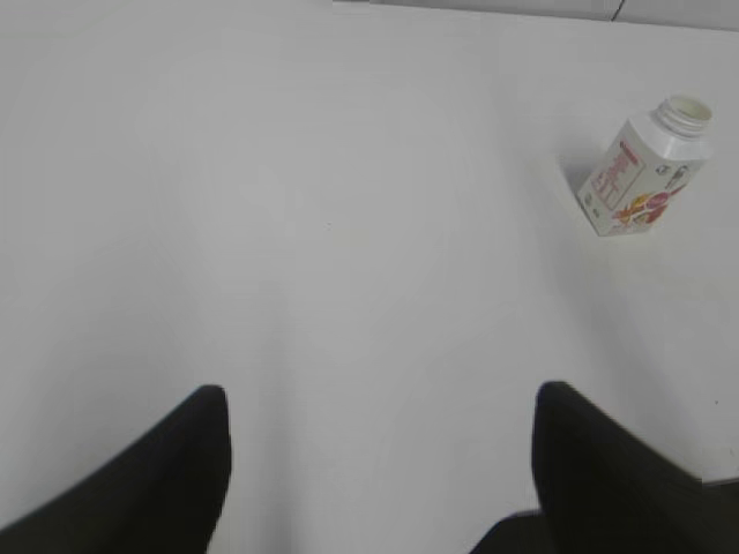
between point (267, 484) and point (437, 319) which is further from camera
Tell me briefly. Point (437, 319) is further.
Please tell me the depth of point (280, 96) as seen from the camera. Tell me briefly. 52.5 centimetres from the camera.
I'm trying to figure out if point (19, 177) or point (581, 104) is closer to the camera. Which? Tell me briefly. I'd say point (19, 177).
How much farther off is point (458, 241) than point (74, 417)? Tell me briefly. 12.5 centimetres.
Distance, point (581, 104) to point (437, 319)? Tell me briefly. That's roughly 32.4 centimetres.
